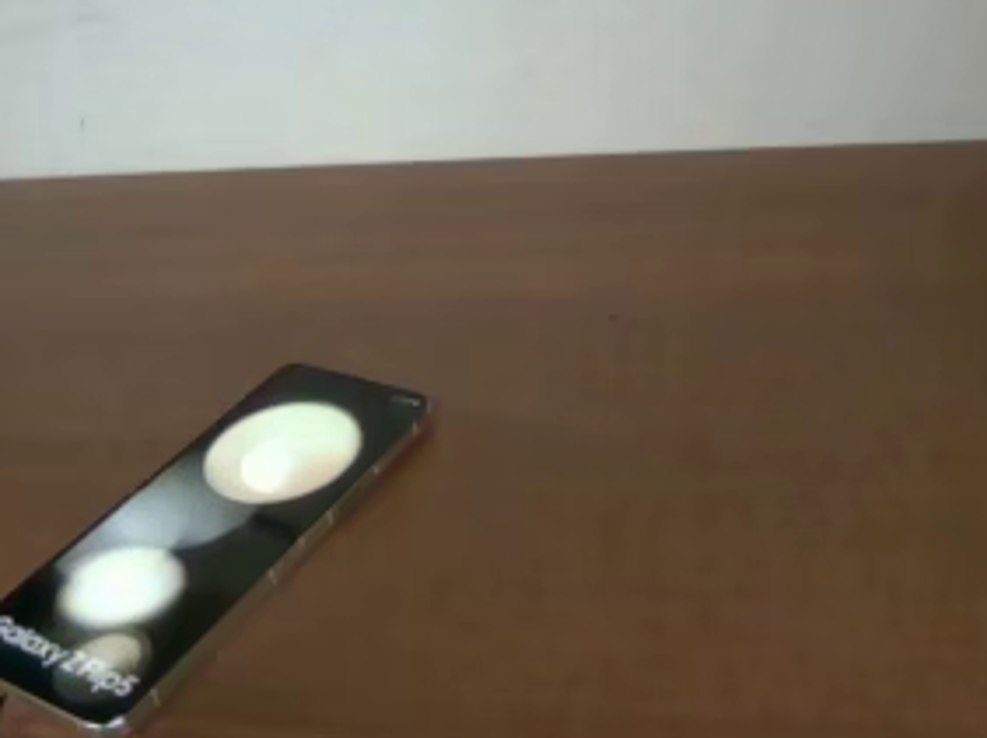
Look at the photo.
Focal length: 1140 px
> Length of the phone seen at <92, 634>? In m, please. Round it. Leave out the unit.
0.16
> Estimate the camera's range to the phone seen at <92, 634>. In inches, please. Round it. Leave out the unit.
13
